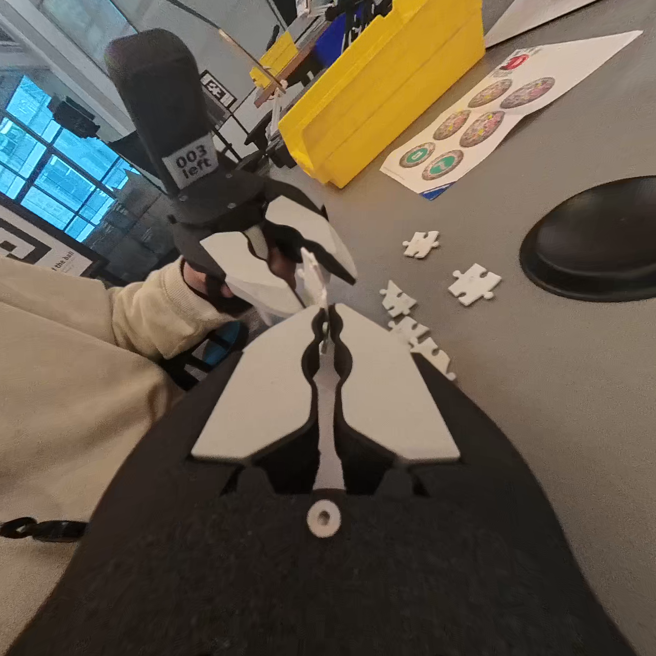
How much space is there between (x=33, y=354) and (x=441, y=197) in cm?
43.5

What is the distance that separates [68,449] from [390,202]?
418 millimetres

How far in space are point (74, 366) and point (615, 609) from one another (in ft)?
1.387

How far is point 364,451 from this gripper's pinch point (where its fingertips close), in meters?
0.086

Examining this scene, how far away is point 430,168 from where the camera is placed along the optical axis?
12.72 inches

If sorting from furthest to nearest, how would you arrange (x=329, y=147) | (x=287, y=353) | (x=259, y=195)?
(x=329, y=147), (x=259, y=195), (x=287, y=353)

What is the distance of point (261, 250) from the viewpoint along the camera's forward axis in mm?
222

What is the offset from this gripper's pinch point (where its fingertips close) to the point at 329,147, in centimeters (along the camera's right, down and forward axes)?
(0.2, -24.9, 25.0)

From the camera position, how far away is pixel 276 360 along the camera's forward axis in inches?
3.59

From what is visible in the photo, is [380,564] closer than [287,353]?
Yes

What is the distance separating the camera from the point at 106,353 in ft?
1.047

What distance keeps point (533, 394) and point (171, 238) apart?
15.212ft

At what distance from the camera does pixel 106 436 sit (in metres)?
0.277

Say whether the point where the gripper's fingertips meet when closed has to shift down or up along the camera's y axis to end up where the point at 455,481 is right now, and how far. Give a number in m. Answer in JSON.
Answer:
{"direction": "down", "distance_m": 0.042}

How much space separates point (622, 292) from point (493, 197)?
135mm

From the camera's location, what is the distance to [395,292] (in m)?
0.249

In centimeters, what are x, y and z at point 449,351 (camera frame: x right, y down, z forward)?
(8.4, 1.6, 19.1)

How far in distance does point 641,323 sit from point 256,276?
8.02 inches

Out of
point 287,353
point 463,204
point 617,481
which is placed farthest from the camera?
point 463,204

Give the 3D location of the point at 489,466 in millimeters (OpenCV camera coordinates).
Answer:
(36, 31, 62)

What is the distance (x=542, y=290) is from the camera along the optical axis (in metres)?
0.174

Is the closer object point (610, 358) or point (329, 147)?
point (610, 358)

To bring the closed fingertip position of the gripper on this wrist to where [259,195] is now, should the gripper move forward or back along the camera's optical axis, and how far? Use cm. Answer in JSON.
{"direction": "forward", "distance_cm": 6.3}

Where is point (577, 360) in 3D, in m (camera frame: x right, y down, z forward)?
(0.132, 0.017, 0.145)

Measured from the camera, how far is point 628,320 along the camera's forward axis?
14.1cm

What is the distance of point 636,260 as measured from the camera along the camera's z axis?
14.2 cm

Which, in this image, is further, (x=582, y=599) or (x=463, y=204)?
(x=463, y=204)
